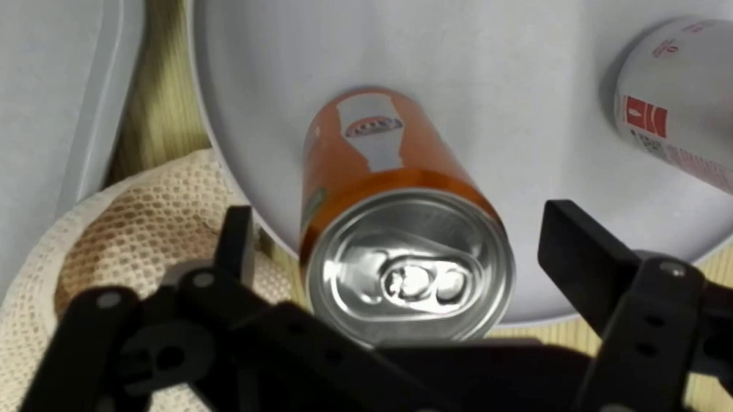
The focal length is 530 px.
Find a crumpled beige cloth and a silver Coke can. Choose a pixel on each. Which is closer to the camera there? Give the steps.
Crumpled beige cloth: pixel (153, 229), depth ≈ 22.6 cm
Silver Coke can: pixel (694, 104), depth ≈ 17.8 cm
Compare the depths: 17.8 < 22.6
Answer: silver Coke can
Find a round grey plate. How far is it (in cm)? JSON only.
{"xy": [504, 1], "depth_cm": 21.4}
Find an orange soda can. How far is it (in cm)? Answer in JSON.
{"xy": [383, 141], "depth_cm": 16.3}
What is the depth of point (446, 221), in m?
0.135
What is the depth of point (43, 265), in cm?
20.6
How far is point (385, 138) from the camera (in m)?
0.166
